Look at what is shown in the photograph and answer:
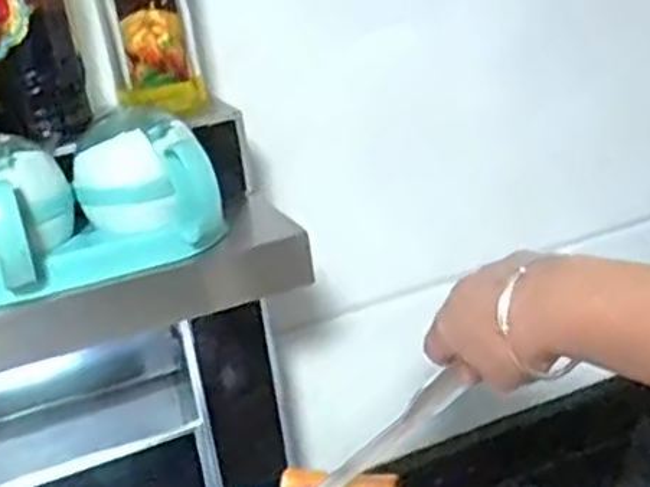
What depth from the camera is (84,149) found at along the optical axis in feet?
1.894

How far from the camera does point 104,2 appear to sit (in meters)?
0.646

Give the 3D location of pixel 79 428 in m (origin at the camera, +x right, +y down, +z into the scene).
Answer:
(-0.265, 0.200, 0.941)

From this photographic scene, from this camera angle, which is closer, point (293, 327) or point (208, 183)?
point (208, 183)

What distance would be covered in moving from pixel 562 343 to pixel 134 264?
10.82 inches

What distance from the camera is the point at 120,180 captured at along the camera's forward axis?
554 mm

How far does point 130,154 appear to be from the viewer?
0.550 metres

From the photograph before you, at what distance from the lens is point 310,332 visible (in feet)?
2.881

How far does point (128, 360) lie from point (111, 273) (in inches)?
12.90

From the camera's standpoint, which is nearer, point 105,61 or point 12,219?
point 12,219

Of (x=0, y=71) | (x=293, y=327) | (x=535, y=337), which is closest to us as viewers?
(x=535, y=337)

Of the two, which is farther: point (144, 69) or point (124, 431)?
point (124, 431)

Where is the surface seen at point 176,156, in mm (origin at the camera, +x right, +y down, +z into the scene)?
(-90, -53, 528)

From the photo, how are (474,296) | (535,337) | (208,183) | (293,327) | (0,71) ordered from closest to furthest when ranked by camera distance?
(535,337), (474,296), (208,183), (0,71), (293,327)

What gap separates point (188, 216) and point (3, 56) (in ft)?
0.629

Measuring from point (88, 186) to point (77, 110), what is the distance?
0.351ft

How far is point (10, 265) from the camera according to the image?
0.501 meters

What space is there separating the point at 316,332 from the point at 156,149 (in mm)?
374

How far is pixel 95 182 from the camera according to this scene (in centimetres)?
55.9

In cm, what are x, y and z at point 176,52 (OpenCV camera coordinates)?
(-11.3, -14.5, 66.0)

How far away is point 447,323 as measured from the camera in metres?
0.498

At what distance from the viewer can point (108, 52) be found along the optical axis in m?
0.675

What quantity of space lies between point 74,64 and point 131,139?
4.86 inches
